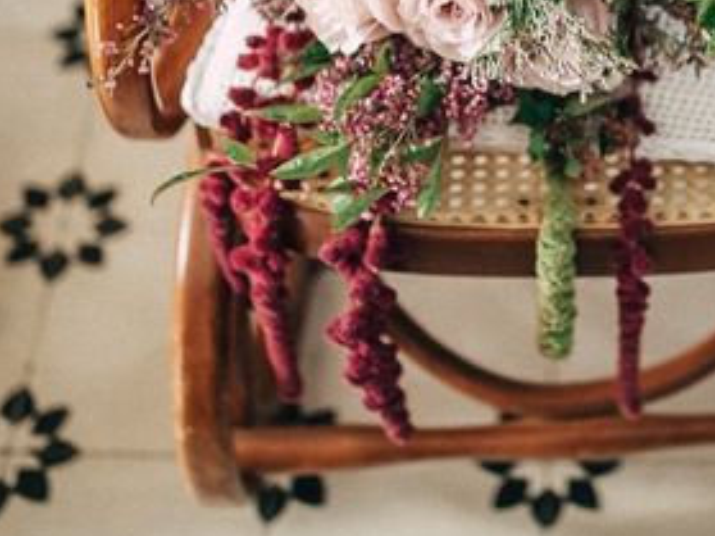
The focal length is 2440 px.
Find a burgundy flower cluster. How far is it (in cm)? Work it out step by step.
Pixel: (257, 201)
Edge pixels: (254, 37), (280, 398)
Span in pixels = √((280 − 254)² + (398 − 37)²) = 362 px
True span ≈ 21.7 cm
Distance = focal length × true span ÷ span in pixels = 2440 × 21.7 ÷ 362 = 146.3 cm
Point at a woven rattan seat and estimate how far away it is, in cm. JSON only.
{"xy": [713, 185], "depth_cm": 146.4}
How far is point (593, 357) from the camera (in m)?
1.82
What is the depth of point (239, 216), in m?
1.47
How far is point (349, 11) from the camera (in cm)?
133.2
